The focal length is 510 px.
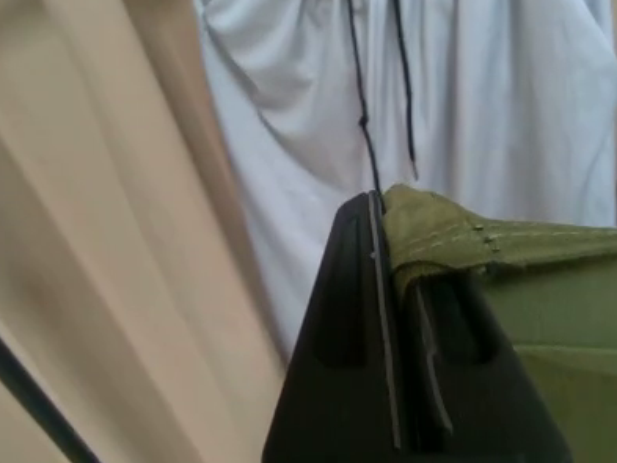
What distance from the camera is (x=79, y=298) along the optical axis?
76.0 centimetres

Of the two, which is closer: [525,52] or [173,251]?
[525,52]

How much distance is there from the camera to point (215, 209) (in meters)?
0.689

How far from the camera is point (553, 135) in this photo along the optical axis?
0.387m

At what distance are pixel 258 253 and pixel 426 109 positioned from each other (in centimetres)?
39.9

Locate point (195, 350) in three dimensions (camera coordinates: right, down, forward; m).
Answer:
(-0.182, 0.193, 0.846)

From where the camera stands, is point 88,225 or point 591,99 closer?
point 591,99

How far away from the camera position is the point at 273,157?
0.677 m

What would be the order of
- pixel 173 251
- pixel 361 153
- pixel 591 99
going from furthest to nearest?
pixel 173 251 → pixel 361 153 → pixel 591 99

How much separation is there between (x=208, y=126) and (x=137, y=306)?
299 mm

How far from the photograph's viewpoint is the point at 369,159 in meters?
0.522

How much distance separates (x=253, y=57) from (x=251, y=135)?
12.9 cm

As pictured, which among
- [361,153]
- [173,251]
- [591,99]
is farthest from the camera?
[173,251]

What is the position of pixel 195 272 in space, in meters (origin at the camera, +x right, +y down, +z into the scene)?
(-0.153, 0.055, 0.714)

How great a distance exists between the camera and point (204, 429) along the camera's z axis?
0.952 metres

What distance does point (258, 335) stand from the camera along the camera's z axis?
2.581 ft

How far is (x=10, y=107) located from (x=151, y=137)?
174mm

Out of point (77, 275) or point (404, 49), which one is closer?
point (404, 49)

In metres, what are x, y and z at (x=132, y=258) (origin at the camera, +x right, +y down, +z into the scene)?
(-0.248, 0.037, 0.746)

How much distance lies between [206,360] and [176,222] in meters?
0.283

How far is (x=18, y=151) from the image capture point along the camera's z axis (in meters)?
0.653

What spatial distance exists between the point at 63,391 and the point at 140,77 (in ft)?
1.533

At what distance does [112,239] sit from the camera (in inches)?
28.67
